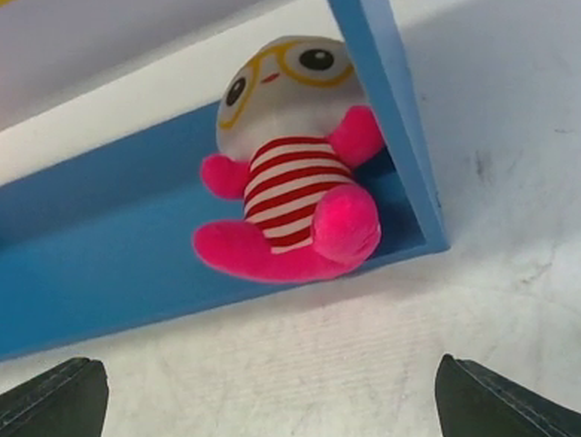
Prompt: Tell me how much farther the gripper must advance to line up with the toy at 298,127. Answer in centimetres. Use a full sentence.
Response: Counting only the direction the gripper points, the toy at 298,127 is ahead of the jaw tips by 23.5 cm.

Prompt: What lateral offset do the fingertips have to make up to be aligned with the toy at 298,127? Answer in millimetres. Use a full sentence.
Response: The left-right offset of the toy at 298,127 with respect to the end effector is 20 mm to the right.

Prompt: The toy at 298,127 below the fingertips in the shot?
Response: No.

